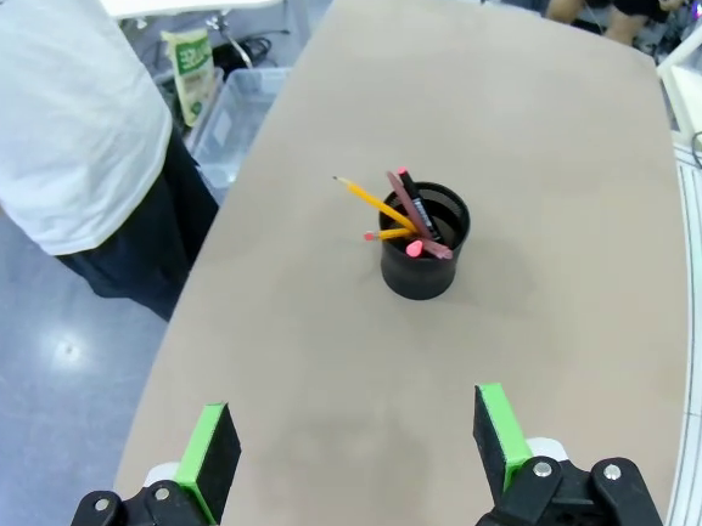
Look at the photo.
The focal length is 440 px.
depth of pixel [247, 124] 1.728 m or so.
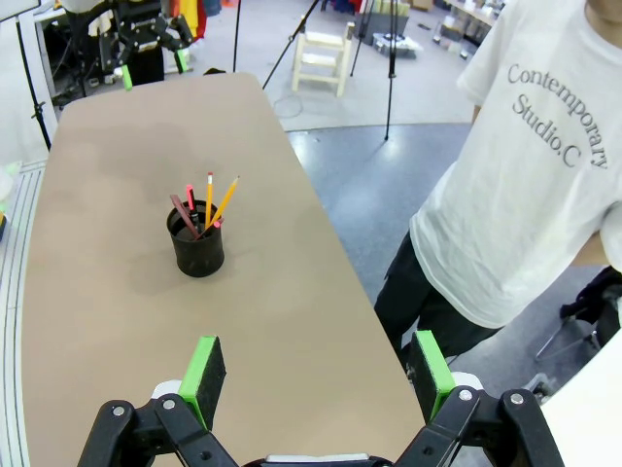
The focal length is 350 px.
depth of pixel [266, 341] 0.511 m or so.
